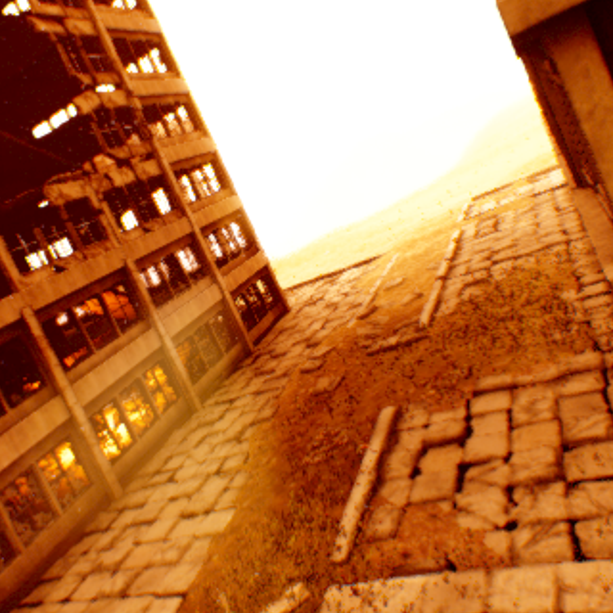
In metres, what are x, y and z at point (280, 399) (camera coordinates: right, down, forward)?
(-0.94, 2.76, 18.98)

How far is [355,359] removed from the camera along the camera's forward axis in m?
19.0

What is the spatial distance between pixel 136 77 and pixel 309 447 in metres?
17.7

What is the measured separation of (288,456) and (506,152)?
6735 centimetres

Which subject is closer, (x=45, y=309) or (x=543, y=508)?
(x=543, y=508)

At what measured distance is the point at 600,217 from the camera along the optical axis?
9260 mm

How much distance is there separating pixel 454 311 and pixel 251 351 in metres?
9.43

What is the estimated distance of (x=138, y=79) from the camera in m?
24.6

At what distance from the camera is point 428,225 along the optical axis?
36.2 meters

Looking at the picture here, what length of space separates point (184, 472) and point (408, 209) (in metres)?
50.4

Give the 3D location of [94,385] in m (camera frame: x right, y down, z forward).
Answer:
(-6.27, 2.29, 17.43)

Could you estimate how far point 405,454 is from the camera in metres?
12.5

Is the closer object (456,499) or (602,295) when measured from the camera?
(456,499)

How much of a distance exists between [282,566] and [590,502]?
4.70 meters

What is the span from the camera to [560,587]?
813cm

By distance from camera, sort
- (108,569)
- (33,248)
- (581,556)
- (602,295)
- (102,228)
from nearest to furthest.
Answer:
(581,556) → (108,569) → (602,295) → (102,228) → (33,248)

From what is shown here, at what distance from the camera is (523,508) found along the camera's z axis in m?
9.86

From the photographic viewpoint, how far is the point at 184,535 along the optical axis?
13.6 m

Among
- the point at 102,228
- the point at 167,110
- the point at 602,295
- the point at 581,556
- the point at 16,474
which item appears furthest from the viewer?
the point at 167,110

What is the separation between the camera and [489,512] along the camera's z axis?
10050 mm

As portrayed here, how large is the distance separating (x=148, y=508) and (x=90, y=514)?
2037mm

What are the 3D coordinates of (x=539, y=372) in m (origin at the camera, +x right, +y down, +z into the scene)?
(4.70, 1.31, 13.70)

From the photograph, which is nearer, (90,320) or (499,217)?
(499,217)
